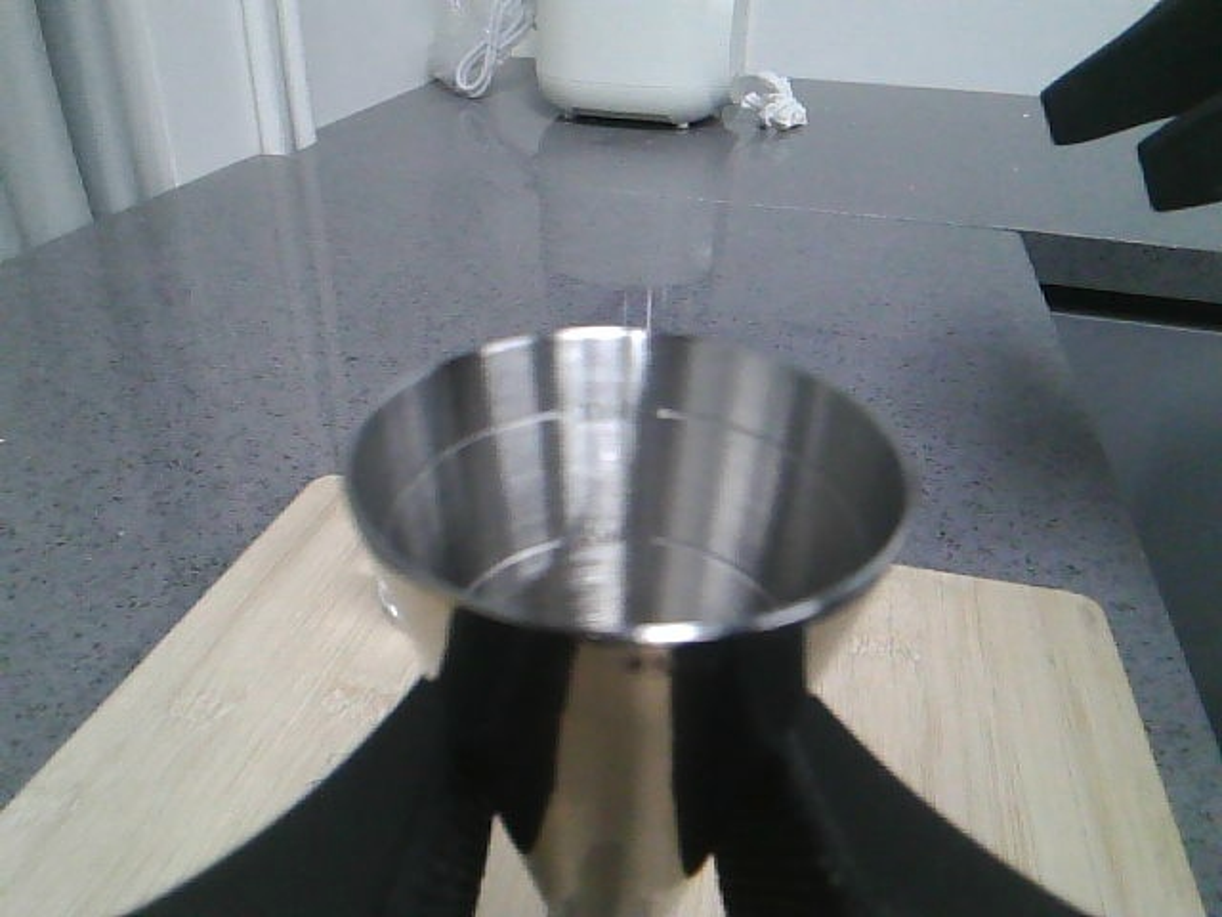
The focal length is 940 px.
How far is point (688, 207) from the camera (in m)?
0.74
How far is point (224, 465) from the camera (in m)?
0.40
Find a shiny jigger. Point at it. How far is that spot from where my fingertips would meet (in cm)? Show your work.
Where the fingertips would meet: at (608, 687), depth ≈ 11.6 cm
Shiny jigger: at (613, 520), depth ≈ 10.7 cm
Forward = object depth - fingertip depth = 10.7 - 11.6 = -0.9 cm
Right of the fingertips ≈ 0.1 cm
Down from the fingertips ≈ -2.2 cm
Total distance = √(forward² + right² + down²) = √((-0.9)² + 0.1² + (-2.2)²) = 2.4 cm
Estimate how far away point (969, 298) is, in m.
0.59
